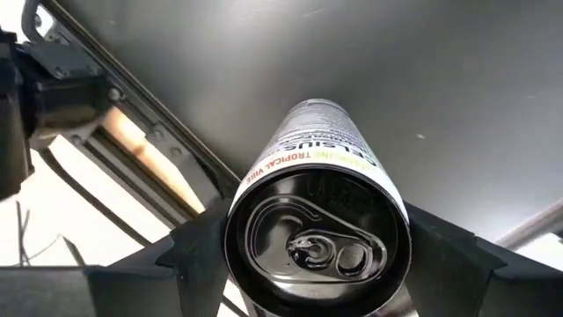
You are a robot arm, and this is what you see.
**Question:** Tell me the gap between the fingertips and the can. Report lengths in mm. Digits only.
**Answer:** 26

